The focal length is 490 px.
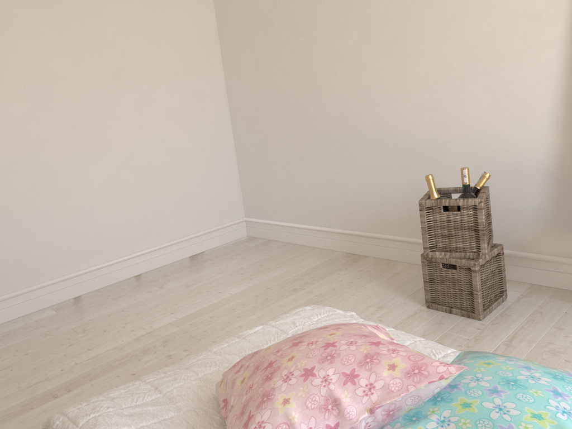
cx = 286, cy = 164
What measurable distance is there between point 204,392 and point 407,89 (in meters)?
2.20

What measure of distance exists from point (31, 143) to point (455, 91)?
2.50 m

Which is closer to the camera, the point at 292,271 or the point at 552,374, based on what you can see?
the point at 552,374

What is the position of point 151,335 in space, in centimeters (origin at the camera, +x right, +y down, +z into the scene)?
(-67, 85, 245)

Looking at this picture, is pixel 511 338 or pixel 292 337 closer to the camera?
pixel 292 337

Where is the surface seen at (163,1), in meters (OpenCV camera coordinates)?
(-0.90, -1.20, 3.63)

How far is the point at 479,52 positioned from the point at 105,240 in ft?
8.47

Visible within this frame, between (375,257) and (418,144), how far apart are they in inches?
32.2

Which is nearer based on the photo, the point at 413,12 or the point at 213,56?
the point at 413,12

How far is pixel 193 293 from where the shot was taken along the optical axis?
2962 millimetres

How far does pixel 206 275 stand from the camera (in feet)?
10.7

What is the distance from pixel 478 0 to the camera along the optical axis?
7.93ft

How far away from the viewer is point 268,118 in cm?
369

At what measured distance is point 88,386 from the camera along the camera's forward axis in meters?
2.05

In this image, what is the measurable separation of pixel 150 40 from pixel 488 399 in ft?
11.1

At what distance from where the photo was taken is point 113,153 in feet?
11.0

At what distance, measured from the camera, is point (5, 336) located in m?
2.69

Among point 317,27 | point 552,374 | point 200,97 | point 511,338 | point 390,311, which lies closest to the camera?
point 552,374

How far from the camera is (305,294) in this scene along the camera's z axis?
8.93ft

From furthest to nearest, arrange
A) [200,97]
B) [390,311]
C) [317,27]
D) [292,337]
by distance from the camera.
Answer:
[200,97] → [317,27] → [390,311] → [292,337]

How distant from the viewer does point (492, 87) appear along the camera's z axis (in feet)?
8.01

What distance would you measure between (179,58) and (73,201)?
1.29 meters

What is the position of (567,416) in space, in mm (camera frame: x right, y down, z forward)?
(340, 304, 596)
